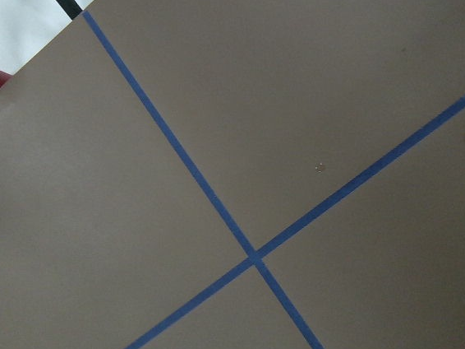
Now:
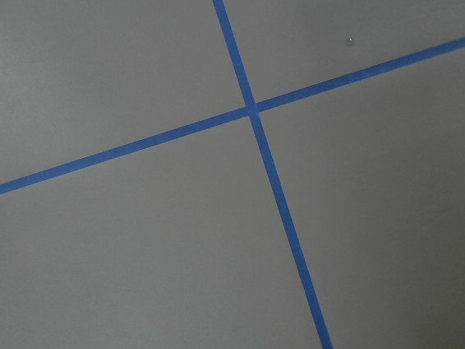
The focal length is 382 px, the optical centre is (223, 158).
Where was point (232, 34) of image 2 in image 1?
[215, 196]
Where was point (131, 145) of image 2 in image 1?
[164, 322]
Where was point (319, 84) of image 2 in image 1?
[306, 215]
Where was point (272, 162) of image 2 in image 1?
[290, 302]
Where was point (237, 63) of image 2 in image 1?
[229, 220]
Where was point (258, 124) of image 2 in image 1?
[265, 270]
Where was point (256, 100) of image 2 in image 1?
[256, 248]
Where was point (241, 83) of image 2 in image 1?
[237, 237]
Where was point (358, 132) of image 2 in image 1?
[360, 248]
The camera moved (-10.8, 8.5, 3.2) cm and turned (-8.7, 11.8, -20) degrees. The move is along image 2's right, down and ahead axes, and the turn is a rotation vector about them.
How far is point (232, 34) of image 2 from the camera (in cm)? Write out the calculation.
Same point in image 1: (215, 196)
Lens distortion: small
Corrected for the turn = (215, 196) rotated by (8.7, -11.8, 20) degrees = (134, 120)
Disparity in x = 134 - 232 = -98 px
Pixels from centre = 134 - 223 = -89 px
Depth = (focal length * move right - pixels from centre * move ahead) / disparity = (382 * (-10.8) - (-89) * 3.2) / (-98) = (-4125.6 - (-284.8)) / (-98) = -3840.8 / (-98) = 39.2 cm
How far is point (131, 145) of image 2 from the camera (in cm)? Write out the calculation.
Same point in image 1: (164, 322)
Lens distortion: small
Corrected for the turn = (164, 322) rotated by (8.7, -11.8, 20) degrees = (41, 223)
Disparity in x = 41 - 131 = -90 px
Pixels from centre = 41 - 223 = -182 px
Depth = (focal length * move right - pixels from centre * move ahead) / disparity = (382 * (-10.8) - (-182) * 3.2) / (-90) = (-4125.6 - (-582.4)) / (-90) = -3543.2 / (-90) = 39.4 cm
